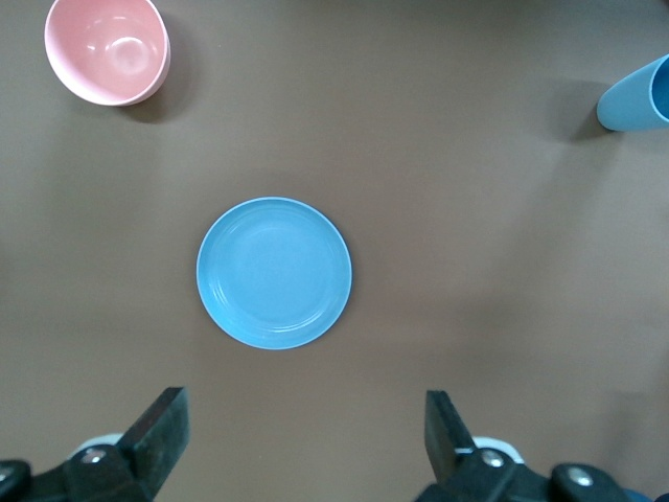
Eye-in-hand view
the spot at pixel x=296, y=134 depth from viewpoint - 52 cm
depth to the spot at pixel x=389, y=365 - 56 cm
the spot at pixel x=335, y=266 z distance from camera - 54 cm
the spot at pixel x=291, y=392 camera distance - 56 cm
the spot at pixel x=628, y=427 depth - 58 cm
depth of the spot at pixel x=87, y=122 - 52 cm
